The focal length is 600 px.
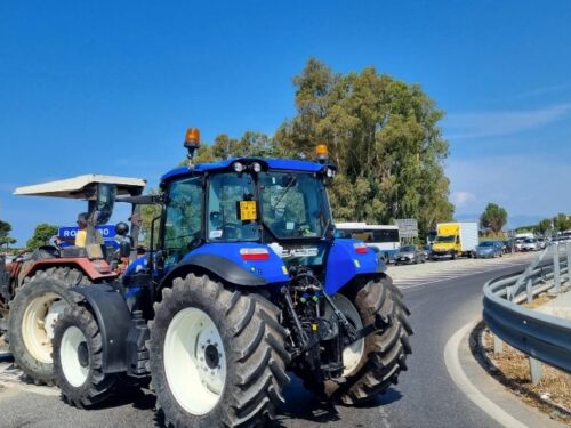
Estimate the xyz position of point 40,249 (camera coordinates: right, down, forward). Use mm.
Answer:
(-3427, 495, 8589)

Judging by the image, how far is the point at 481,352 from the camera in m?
8.91

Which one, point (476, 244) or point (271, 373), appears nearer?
point (271, 373)

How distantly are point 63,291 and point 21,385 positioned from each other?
1.37 metres

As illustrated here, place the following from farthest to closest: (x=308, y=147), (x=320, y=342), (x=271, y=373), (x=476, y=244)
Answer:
1. (x=476, y=244)
2. (x=308, y=147)
3. (x=320, y=342)
4. (x=271, y=373)

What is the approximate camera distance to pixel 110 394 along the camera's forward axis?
6.17m

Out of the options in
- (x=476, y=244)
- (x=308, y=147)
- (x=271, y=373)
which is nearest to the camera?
(x=271, y=373)

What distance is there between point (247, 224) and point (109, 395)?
230 centimetres

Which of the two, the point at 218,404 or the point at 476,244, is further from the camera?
the point at 476,244

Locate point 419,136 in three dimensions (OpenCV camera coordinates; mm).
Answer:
(10237, -5927, 45595)

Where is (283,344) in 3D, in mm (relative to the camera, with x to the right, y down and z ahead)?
(-13, 1041, 4825)

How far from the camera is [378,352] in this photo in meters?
5.72

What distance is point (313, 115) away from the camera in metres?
42.6

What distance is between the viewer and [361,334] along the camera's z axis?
5702 millimetres

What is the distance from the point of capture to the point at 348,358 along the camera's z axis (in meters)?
6.05

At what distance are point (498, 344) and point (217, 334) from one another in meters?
4.91

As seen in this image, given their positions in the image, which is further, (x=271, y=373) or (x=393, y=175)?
(x=393, y=175)

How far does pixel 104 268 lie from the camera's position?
25.6 feet

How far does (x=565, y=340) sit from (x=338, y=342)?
6.56 ft

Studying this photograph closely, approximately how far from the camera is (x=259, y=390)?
4660 millimetres

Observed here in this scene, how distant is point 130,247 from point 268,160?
2366 mm

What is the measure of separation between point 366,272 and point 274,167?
1.36 m

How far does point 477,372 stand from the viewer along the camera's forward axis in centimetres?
748
